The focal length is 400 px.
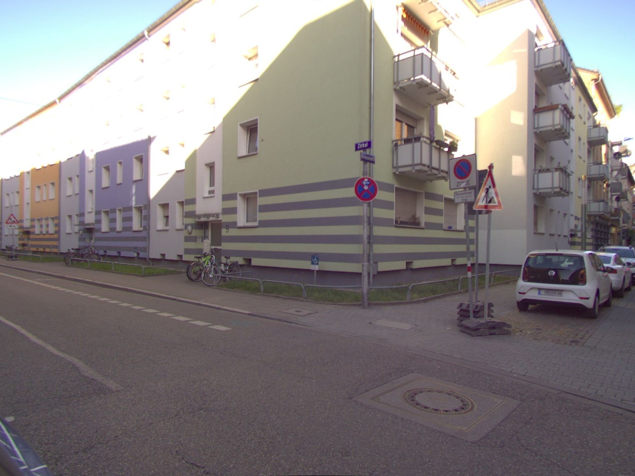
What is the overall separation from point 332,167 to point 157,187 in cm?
1183

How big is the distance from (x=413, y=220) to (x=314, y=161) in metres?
4.32

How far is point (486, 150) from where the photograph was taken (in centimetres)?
1843

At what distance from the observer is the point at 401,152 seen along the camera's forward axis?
42.4ft

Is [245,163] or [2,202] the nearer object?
[245,163]

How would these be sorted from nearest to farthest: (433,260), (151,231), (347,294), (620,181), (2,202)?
1. (347,294)
2. (433,260)
3. (151,231)
4. (2,202)
5. (620,181)

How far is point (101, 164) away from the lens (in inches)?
1006

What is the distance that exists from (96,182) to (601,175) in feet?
118

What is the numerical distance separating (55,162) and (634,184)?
84.9m

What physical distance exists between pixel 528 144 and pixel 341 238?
10.8 meters

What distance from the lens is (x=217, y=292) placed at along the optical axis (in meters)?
12.8

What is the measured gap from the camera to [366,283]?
40.2ft

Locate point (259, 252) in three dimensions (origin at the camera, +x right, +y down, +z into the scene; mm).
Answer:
(-2174, 518, 14838)

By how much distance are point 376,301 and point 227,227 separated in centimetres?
823

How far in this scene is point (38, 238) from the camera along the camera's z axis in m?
34.2

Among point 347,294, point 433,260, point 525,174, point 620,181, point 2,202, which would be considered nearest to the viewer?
point 347,294

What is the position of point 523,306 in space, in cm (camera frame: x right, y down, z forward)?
(535, 173, 1024)

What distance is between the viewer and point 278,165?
14.2 meters

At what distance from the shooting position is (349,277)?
1220cm

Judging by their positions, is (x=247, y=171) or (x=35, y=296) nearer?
(x=35, y=296)

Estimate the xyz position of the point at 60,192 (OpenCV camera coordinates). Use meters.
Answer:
(-20.03, -3.41, 31.08)

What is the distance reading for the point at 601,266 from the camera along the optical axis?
372 inches

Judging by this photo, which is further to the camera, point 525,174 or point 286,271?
point 525,174
